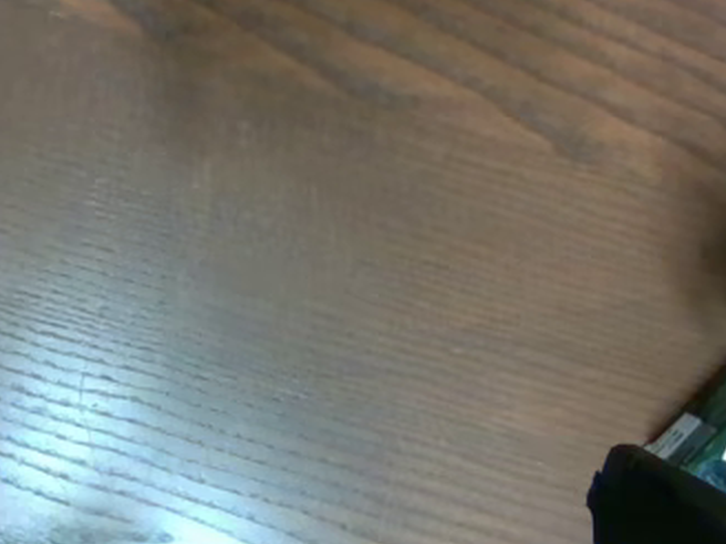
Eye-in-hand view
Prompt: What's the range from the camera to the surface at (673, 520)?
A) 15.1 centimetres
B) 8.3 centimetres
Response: B

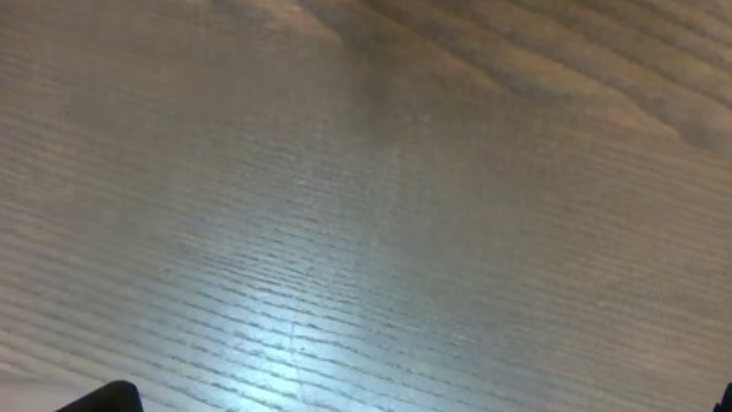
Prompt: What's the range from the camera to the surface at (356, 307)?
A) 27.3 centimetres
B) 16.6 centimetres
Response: A

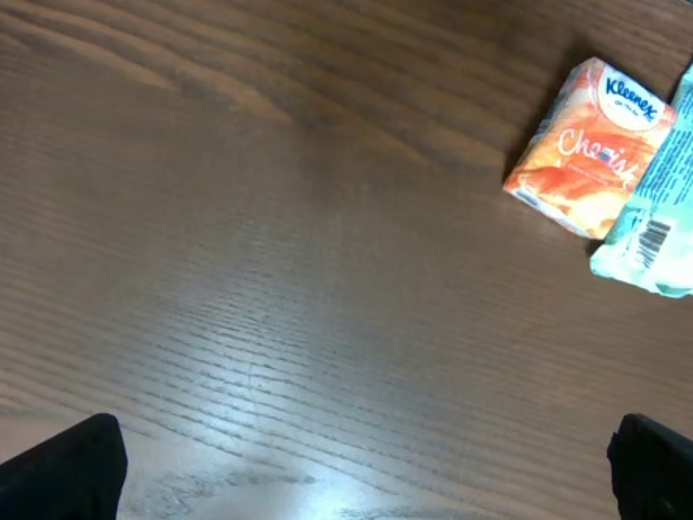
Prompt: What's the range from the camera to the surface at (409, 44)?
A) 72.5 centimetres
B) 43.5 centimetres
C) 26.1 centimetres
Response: C

